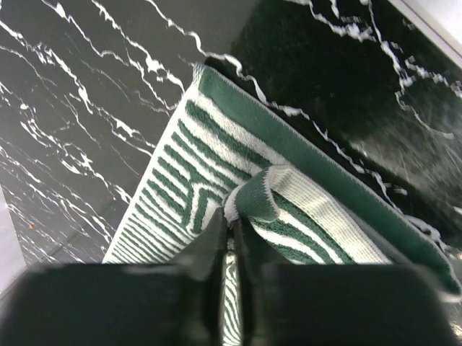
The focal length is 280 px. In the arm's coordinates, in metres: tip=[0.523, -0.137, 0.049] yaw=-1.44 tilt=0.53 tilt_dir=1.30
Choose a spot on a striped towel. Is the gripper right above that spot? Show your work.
Striped towel: pixel (227, 153)
Spot straight below the gripper: (256, 178)
Offset right in the picture ~ -0.020 m
Offset up in the picture ~ 0.012 m
Picture right, in the arm's axes = (cos(yaw), sin(yaw)) = (cos(-1.44), sin(-1.44)) = (0.130, -0.991)
Picture up, in the arm's axes = (-sin(yaw), cos(yaw)) = (0.991, 0.130)
Move = offset right * picture right + offset up * picture up = -0.020 * (0.130, -0.991) + 0.012 * (0.991, 0.130) = (0.009, 0.021) m
Goal = tip + move = (0.523, -0.137) + (0.009, 0.021) = (0.532, -0.116) m
Length of the move = sqrt(0.009**2 + 0.021**2) = 0.023 m
Lined up (within 0.02 m)? 0.023 >= 0.02, so no
